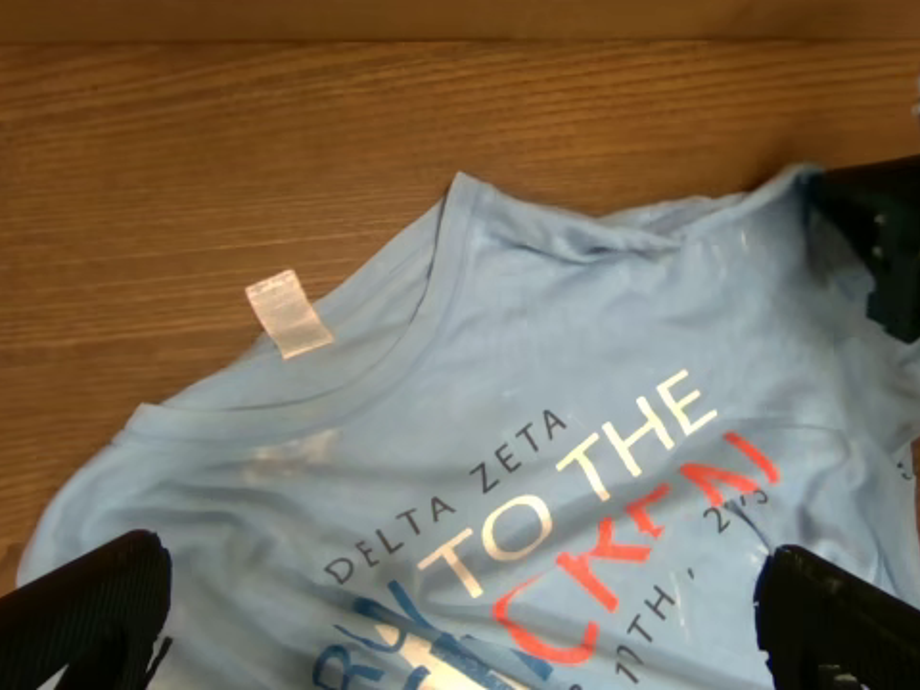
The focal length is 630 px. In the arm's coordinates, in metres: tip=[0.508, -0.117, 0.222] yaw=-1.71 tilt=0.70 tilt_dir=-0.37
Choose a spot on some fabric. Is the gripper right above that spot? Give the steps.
Fabric: at (476, 501)
Going straight down, the gripper lands at: (377, 512)
Offset right in the picture ≈ 0.051 m
Offset up in the picture ≈ 0.006 m
Picture right, in the arm's axes = (cos(yaw), sin(yaw)) = (cos(-1.71), sin(-1.71)) = (-0.139, -0.990)
Picture up, in the arm's axes = (-sin(yaw), cos(yaw)) = (0.990, -0.139)
Move = offset right × picture right + offset up × picture up = 0.051 × (-0.139, -0.990) + 0.006 × (0.990, -0.139) = (-0.001, -0.051) m
Goal = tip + move = (0.508, -0.117) + (-0.001, -0.051) = (0.507, -0.168) m
Distance to move = √((-0.001)² + (-0.051)²) = 0.051 m
Lined up (within 0.02 m)? 0.051 ≥ 0.02, so no
